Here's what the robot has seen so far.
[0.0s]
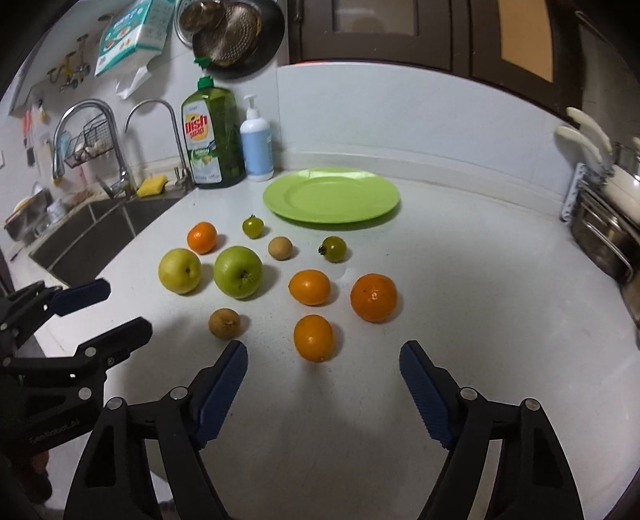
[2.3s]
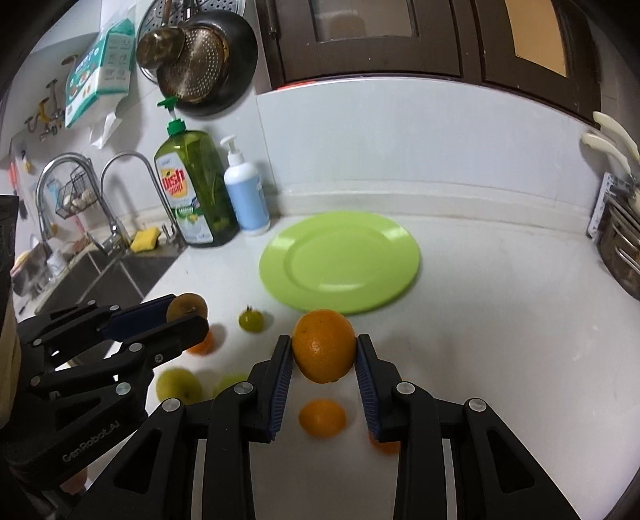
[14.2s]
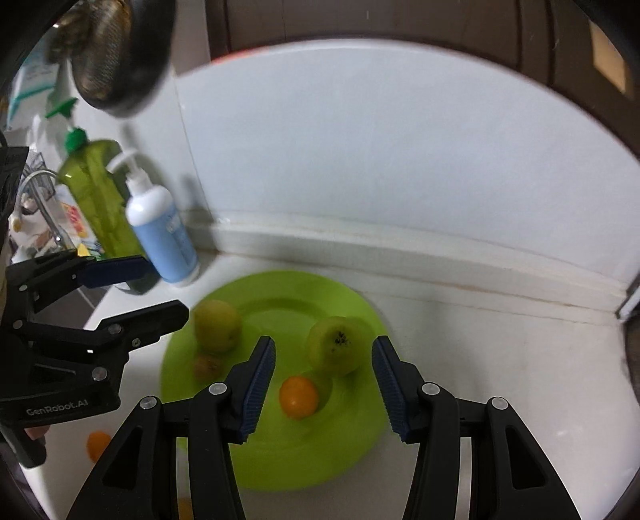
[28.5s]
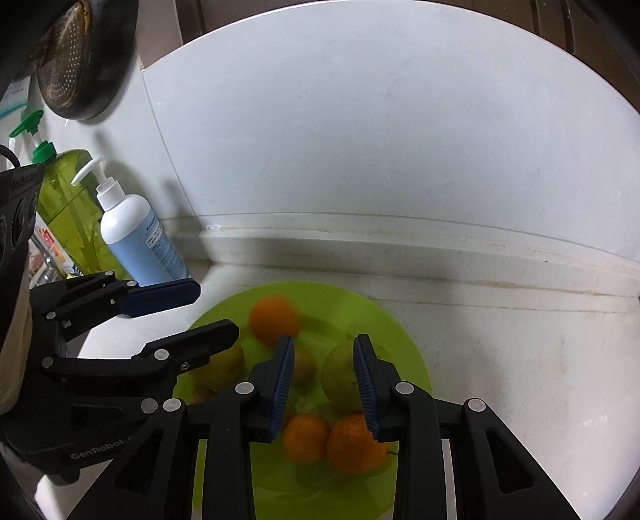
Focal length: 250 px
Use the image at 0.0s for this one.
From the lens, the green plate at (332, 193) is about 40.6cm away.
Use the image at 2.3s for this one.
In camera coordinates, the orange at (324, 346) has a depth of 10.3cm.
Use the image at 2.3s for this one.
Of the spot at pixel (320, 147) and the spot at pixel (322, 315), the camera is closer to the spot at pixel (322, 315).
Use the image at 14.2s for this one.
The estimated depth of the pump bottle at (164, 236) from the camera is 23.2cm.
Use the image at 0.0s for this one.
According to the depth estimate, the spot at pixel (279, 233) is 32.6cm from the camera.
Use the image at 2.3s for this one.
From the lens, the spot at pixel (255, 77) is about 32.1cm away.
